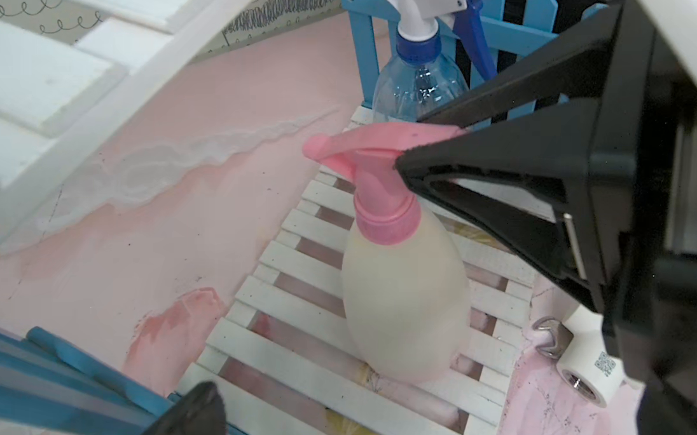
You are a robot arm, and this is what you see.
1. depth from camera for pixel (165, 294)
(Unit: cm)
39.8 centimetres
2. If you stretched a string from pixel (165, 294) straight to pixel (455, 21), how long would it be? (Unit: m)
0.310 metres
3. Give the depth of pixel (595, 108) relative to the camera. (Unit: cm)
8.9 centimetres
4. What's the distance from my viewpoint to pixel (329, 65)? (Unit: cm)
50.7 centimetres
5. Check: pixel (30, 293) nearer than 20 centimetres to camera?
nope
